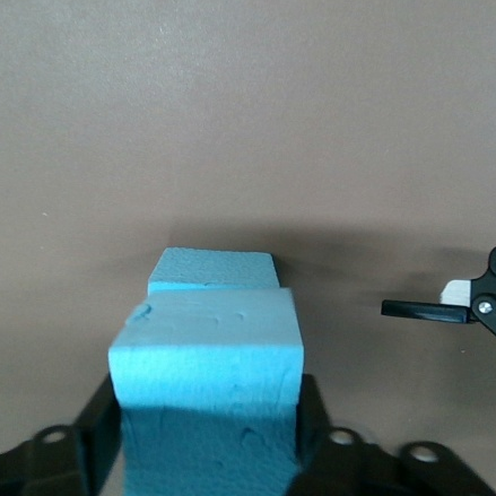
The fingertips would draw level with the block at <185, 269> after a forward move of 5 centimetres.
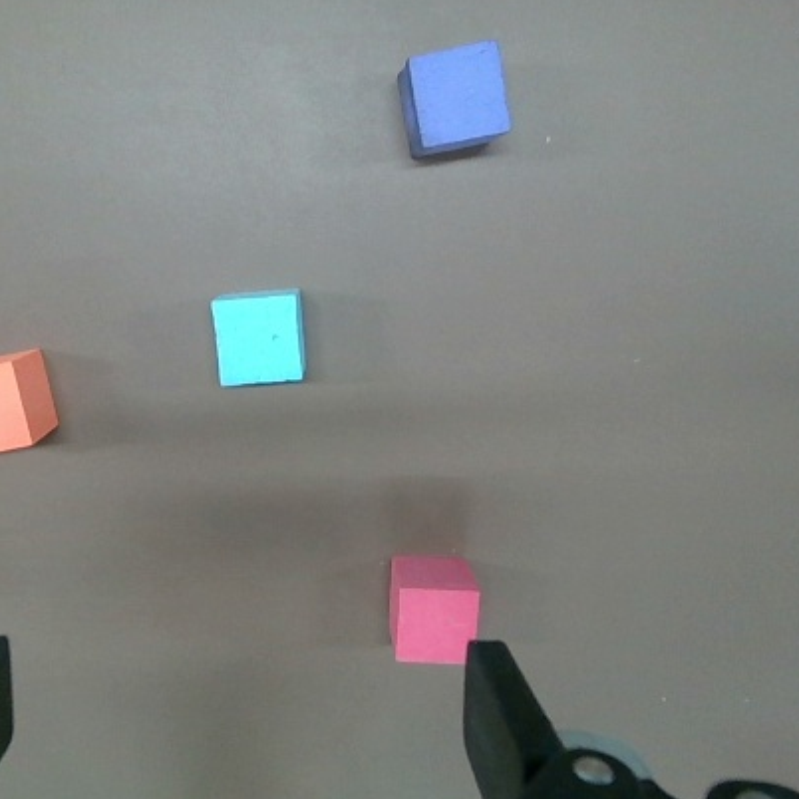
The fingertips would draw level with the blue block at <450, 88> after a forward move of 35 centimetres.
